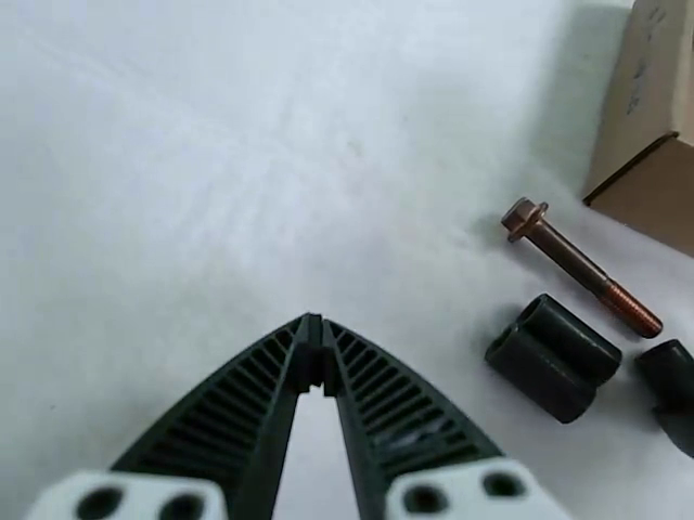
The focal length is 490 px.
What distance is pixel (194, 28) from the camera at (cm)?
21.8
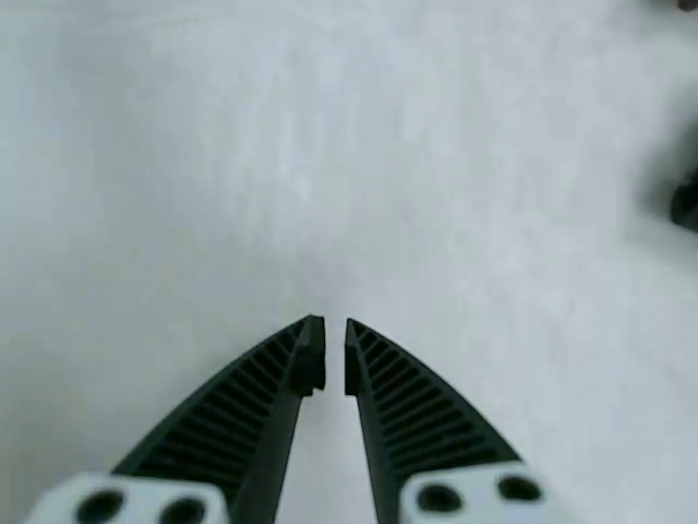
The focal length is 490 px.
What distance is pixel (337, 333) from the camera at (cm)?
13.8
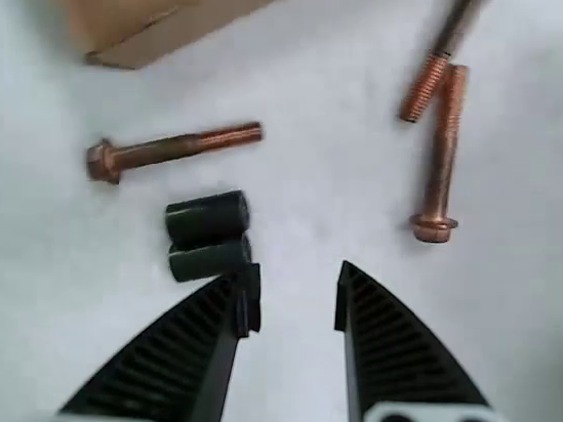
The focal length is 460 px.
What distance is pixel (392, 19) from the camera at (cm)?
19.2
